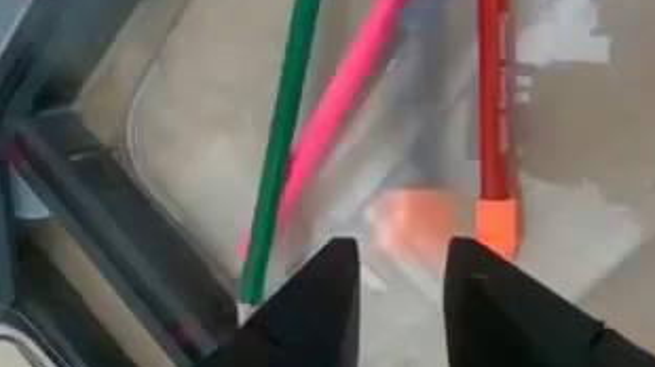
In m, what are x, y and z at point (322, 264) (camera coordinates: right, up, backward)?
(-0.001, -0.011, -0.095)

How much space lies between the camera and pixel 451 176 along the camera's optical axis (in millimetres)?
192

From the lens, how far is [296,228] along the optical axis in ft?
0.713

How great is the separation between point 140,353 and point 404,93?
0.135 metres

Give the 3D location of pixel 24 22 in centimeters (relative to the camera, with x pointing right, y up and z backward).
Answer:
(-10.0, 5.3, -22.5)

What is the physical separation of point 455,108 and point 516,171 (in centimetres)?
2.4

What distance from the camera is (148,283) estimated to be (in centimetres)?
23.0

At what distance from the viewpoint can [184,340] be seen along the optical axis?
0.228m

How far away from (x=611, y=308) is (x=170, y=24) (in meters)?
0.160

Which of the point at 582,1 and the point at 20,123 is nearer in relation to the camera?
the point at 582,1

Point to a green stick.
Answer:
(305, 5)

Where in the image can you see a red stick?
(493,5)

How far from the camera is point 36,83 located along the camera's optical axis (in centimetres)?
23.8

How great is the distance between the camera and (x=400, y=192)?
0.657ft

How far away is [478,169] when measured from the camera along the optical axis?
0.617 feet

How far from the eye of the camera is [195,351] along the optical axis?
0.227 meters

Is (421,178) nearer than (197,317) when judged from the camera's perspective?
Yes

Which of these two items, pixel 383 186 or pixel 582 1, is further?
pixel 383 186
